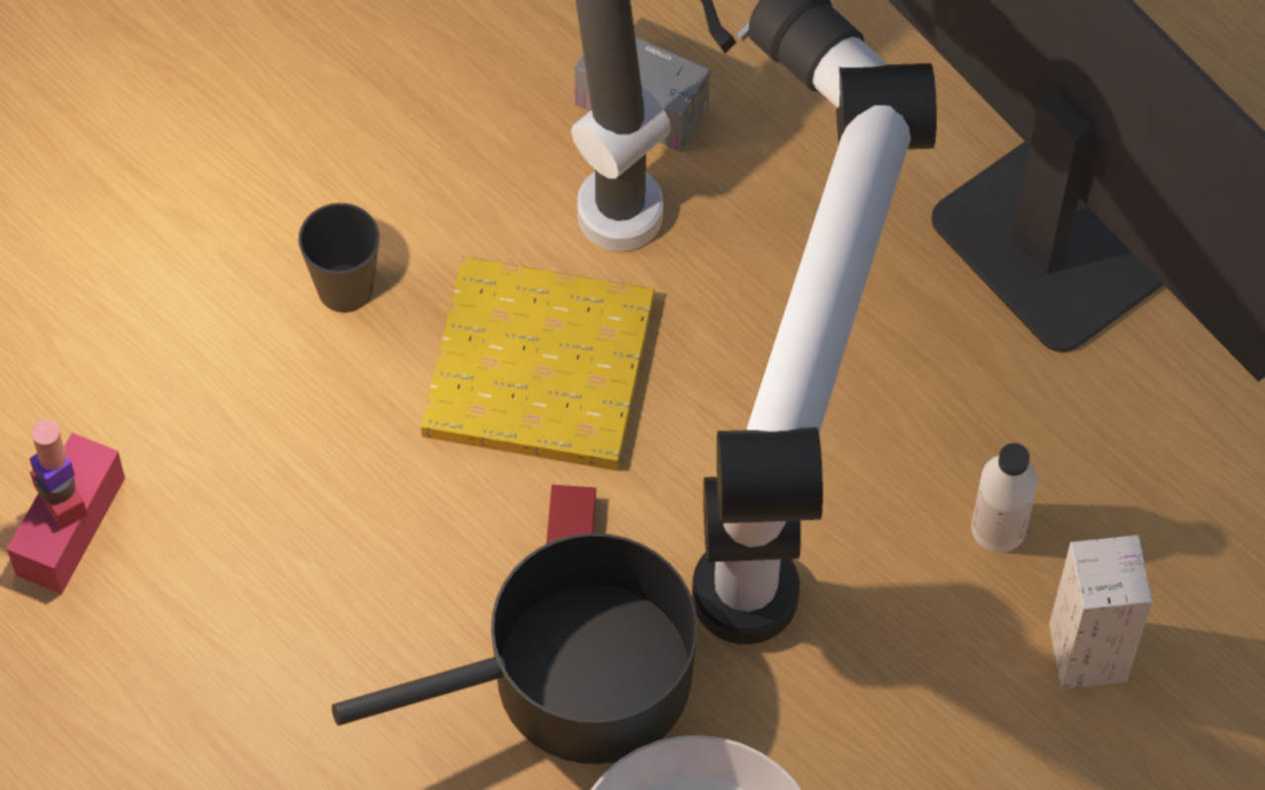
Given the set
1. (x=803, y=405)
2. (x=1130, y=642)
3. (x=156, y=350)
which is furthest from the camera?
(x=156, y=350)

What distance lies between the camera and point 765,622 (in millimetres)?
3761

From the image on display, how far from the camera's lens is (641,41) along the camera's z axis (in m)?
4.021

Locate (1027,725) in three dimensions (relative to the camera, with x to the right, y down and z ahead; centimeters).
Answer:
(39.0, 32.6, 375.1)

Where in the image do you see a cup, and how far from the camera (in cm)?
(341, 255), 396.3 cm

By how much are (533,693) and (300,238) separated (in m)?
0.527

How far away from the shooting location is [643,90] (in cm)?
383.7

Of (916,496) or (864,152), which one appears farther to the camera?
(916,496)

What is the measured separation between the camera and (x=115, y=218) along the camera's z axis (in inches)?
157.69

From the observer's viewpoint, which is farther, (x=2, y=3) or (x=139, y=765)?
(x=2, y=3)

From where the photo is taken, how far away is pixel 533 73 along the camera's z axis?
13.423 feet

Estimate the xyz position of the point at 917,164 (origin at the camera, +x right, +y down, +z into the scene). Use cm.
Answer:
(30.3, -24.6, 404.3)

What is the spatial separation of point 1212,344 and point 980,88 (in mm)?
361

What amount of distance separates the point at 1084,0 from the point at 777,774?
2.627 ft

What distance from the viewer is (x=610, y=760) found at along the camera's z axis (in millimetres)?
3724

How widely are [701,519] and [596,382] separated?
0.181 meters

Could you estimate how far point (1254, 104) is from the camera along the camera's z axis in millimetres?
4081

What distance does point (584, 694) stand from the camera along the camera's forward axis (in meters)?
3.758

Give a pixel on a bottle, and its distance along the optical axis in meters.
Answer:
(1004, 500), 3.733 meters
